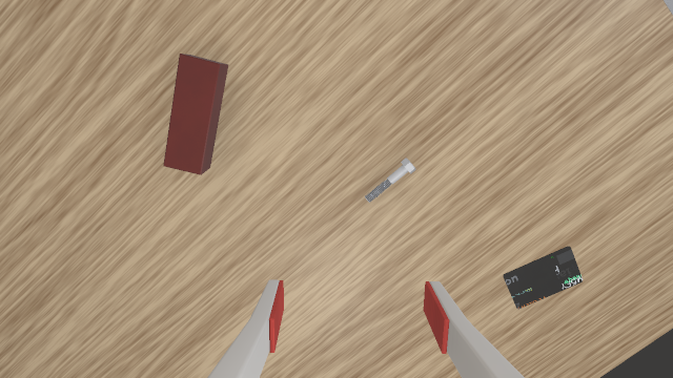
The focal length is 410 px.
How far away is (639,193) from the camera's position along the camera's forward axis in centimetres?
46.9

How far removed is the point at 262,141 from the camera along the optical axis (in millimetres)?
444

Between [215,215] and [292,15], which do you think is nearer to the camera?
[292,15]

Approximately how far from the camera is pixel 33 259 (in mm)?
477

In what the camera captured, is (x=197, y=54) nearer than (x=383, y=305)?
Yes

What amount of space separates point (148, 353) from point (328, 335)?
9.02 inches

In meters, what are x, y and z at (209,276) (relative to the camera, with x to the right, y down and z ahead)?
(-0.152, 0.105, 0.487)

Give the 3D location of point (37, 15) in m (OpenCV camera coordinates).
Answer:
(-0.298, -0.173, 0.405)

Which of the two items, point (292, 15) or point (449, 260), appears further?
point (449, 260)

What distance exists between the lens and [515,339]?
0.520 m

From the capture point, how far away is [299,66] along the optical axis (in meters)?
0.423

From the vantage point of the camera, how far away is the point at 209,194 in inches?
18.09

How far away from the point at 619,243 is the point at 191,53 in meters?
0.532

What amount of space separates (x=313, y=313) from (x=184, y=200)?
0.678 ft

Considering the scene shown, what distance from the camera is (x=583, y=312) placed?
511 mm

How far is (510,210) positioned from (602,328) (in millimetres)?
209

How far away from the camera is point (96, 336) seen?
19.96 inches
